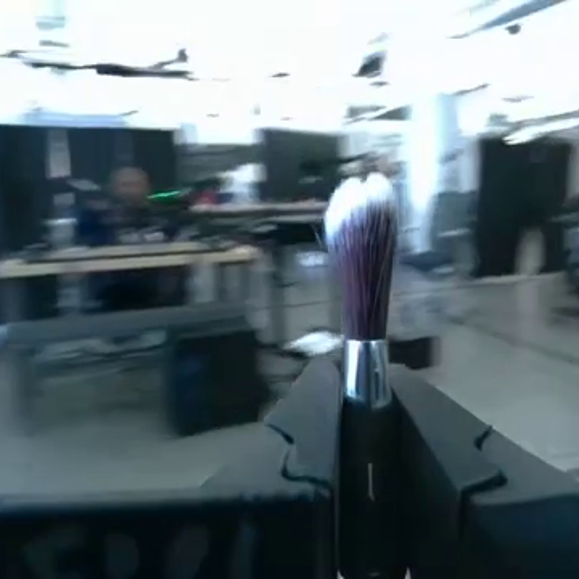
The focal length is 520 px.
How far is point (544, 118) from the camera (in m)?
4.704
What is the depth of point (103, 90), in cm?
398.6
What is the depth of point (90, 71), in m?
3.934
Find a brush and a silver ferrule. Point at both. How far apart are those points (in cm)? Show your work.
Brush: pixel (364, 425), depth ~ 8.5 cm
Silver ferrule: pixel (367, 391), depth ~ 9.0 cm
Difference across the image ~ 0.5 cm
Depth difference = 9.0 - 8.5 = 0.5 cm
Total distance = sqrt(difference across the image**2 + depth difference**2) = sqrt(0.5**2 + 0.5**2) = 0.7 cm
